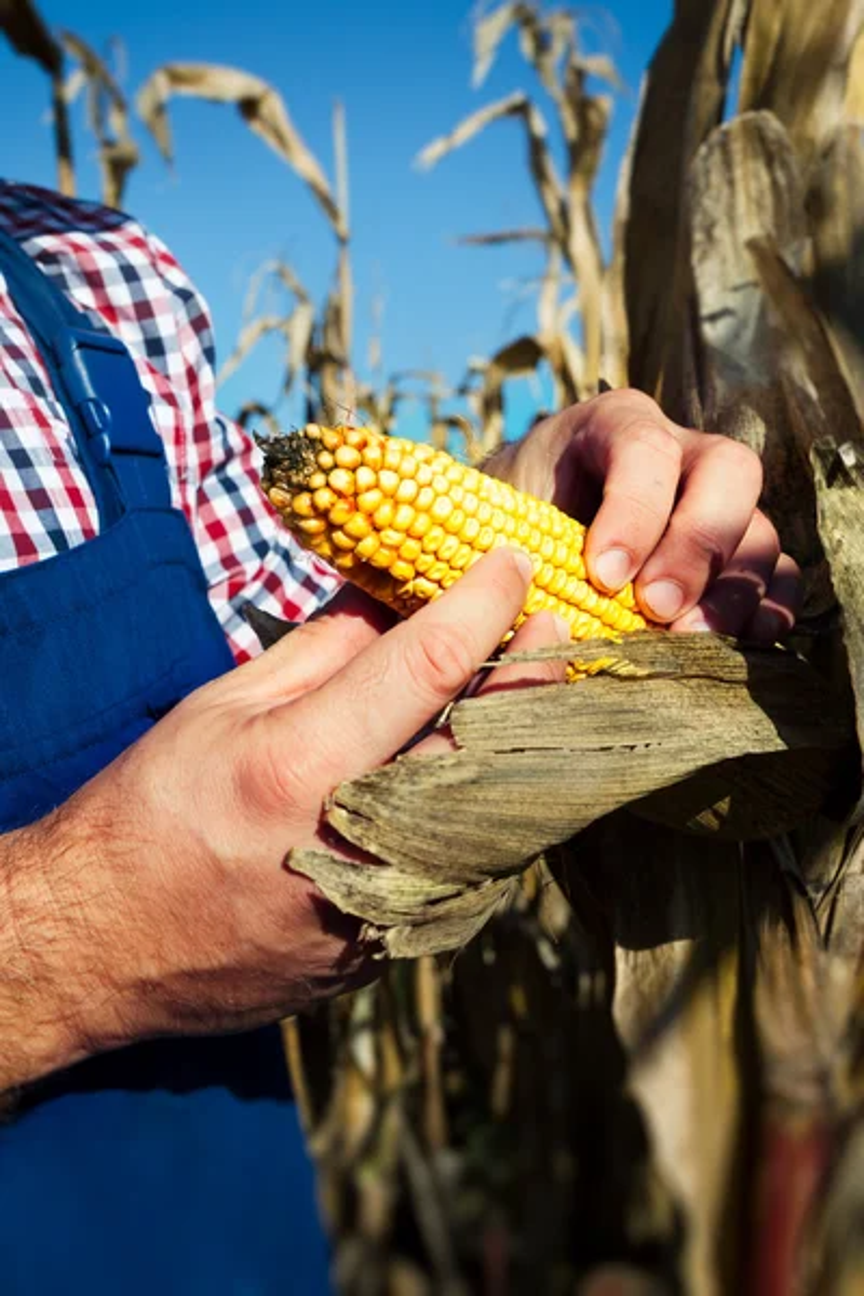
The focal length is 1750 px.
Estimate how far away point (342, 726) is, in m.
0.488
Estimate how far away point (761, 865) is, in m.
0.622
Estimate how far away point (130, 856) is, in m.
0.516
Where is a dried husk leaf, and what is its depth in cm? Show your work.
Pixel: (577, 778)
Edges: (309, 873), (824, 687)
Apparent size = √((824 − 309)² + (873 − 687)²) = 548 px
Real size ≈ 16.5 cm
Distance from the camera = focal length × real size / apparent size = 1750 × 16.5 / 548 = 52.7 cm
